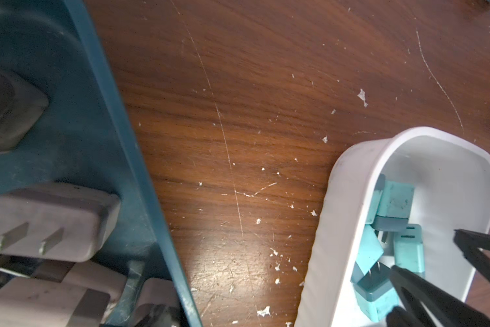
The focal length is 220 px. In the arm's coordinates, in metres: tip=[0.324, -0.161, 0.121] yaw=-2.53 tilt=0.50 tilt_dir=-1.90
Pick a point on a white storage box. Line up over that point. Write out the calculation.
White storage box: pixel (450, 171)
Where the gripper would land: (227, 219)
Error right in the image ≈ 0.218 m
Error up in the image ≈ 0.029 m
Image right, in the arm's axes = (cos(yaw), sin(yaw)) = (cos(-2.53), sin(-2.53)) = (-0.819, -0.574)
Image up, in the arm's axes = (-sin(yaw), cos(yaw)) = (0.574, -0.819)
Move = error right * image right + error up * image up = 0.218 * (-0.819, -0.574) + 0.029 * (0.574, -0.819) = (-0.162, -0.149) m
Goal = tip + move = (0.324, -0.161) + (-0.162, -0.149) = (0.162, -0.310) m
Length of the move = sqrt((-0.162)^2 + (-0.149)^2) = 0.220 m
Already lined up (within 0.02 m)? 0.220 >= 0.02, so no
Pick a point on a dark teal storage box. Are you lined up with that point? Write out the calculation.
Dark teal storage box: pixel (28, 27)
Where the gripper would land: (227, 219)
Error right in the image ≈ -0.102 m
Error up in the image ≈ 0.119 m
Image right, in the arm's axes = (cos(yaw), sin(yaw)) = (cos(-2.53), sin(-2.53)) = (-0.819, -0.574)
Image up, in the arm's axes = (-sin(yaw), cos(yaw)) = (0.574, -0.819)
Move = error right * image right + error up * image up = -0.102 * (-0.819, -0.574) + 0.119 * (0.574, -0.819) = (0.152, -0.039) m
Goal = tip + move = (0.324, -0.161) + (0.152, -0.039) = (0.476, -0.200) m
Length of the move = sqrt(0.152^2 + (-0.039)^2) = 0.157 m
Lined up (within 0.02 m)? 0.157 >= 0.02, so no
